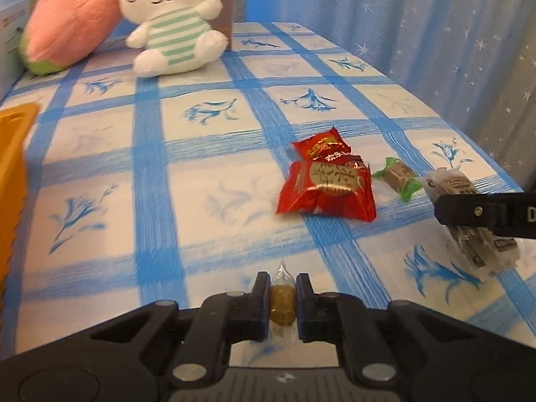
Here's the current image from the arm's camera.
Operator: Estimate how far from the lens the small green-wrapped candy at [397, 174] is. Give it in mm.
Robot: The camera is 255mm from the small green-wrapped candy at [397, 174].
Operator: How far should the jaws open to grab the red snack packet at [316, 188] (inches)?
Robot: It's about 1.4in across.
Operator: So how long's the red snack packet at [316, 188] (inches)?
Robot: I'd guess 2.5in.
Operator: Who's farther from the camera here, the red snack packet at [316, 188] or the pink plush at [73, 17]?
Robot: It's the pink plush.
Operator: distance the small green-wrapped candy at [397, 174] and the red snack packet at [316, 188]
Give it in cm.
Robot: Just about 8.5cm.
